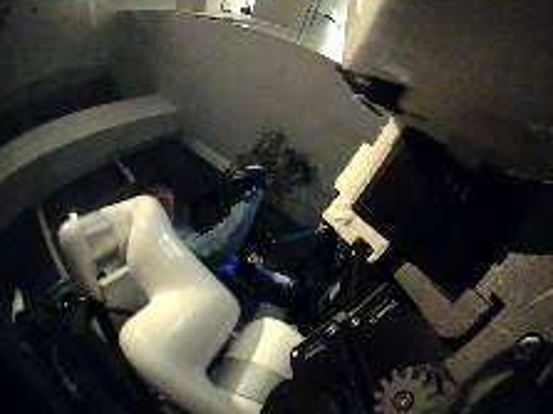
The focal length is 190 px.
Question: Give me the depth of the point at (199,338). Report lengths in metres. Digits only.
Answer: 0.17

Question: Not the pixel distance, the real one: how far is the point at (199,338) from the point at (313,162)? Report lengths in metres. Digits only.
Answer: 2.11

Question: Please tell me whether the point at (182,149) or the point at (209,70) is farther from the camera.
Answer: point at (182,149)

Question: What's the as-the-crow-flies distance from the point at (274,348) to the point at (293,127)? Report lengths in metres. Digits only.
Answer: 2.09

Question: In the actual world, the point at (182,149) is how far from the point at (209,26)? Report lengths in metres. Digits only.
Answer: 2.00

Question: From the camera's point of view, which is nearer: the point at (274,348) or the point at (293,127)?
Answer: point at (274,348)

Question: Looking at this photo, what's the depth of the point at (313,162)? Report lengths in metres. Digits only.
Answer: 2.11

